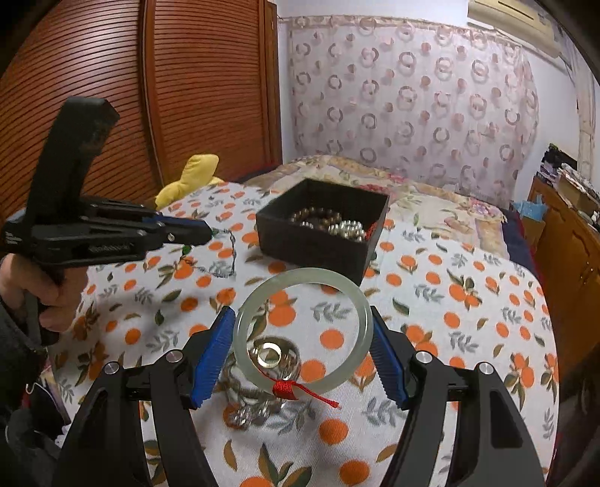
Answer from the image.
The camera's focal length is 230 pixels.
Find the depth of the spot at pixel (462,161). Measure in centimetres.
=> 147.9cm
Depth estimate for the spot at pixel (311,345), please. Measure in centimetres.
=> 18.9cm
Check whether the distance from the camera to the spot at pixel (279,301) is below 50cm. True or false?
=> true
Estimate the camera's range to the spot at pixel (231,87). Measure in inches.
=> 34.7in
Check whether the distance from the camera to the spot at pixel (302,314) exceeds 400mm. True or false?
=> false
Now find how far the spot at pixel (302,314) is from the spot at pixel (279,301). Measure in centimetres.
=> 2.9cm
